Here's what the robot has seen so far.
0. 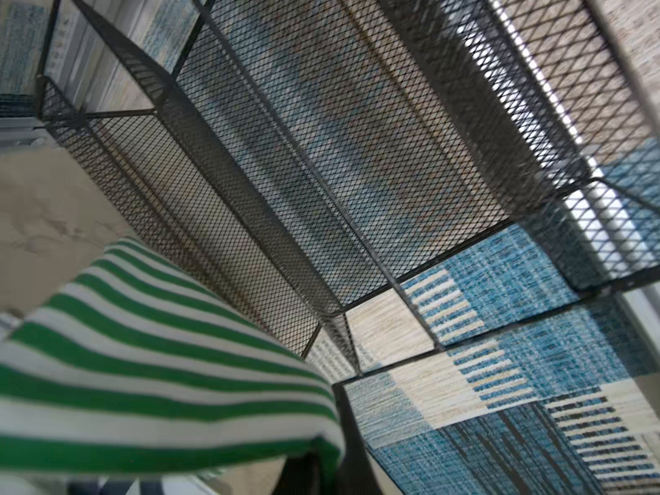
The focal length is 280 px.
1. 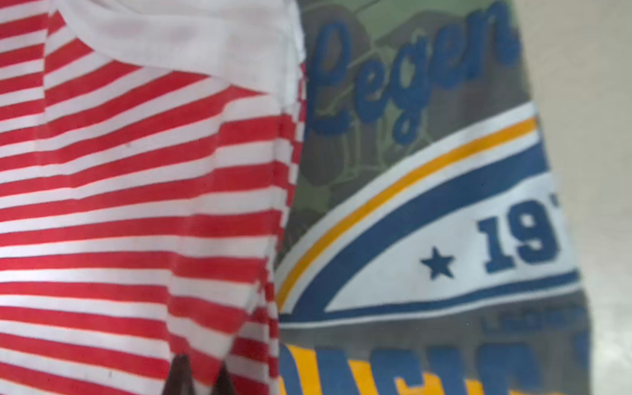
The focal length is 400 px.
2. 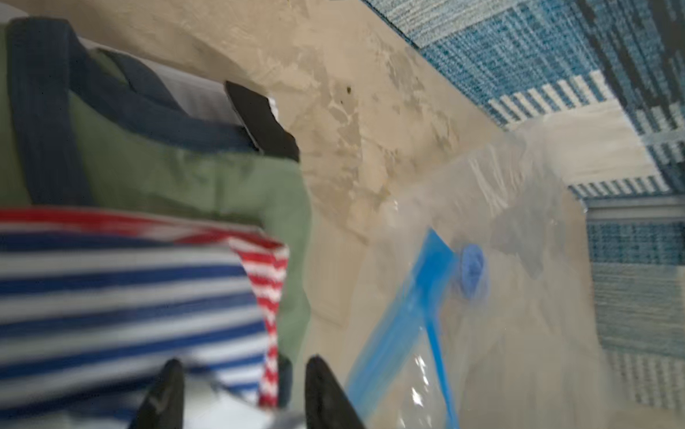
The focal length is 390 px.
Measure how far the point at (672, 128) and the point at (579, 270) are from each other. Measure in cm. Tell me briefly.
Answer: They're about 23.3 cm apart.
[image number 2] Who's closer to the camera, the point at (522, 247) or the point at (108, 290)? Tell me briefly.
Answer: The point at (108, 290).
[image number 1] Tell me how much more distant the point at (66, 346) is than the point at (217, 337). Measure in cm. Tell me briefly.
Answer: Roughly 3.2 cm farther from the camera.
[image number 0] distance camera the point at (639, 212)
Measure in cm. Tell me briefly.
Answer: Estimated at 21.5 cm.
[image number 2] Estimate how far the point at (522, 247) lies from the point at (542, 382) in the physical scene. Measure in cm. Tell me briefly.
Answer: The distance is about 14.2 cm.
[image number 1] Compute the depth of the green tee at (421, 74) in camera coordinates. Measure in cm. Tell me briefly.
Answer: The camera is 10.5 cm from the green tee at (421, 74).
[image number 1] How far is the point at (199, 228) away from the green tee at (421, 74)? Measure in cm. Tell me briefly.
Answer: Estimated: 6.4 cm.
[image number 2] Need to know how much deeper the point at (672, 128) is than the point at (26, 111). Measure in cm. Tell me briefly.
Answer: That's about 47.1 cm.
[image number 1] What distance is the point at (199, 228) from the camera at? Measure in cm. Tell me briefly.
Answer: Maybe 9.9 cm.
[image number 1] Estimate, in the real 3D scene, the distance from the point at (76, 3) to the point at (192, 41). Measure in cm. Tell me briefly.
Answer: Looks like 3.7 cm.
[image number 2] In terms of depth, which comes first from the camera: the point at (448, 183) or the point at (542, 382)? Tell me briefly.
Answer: Going with the point at (448, 183).
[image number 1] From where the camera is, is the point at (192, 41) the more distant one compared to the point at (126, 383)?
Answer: No
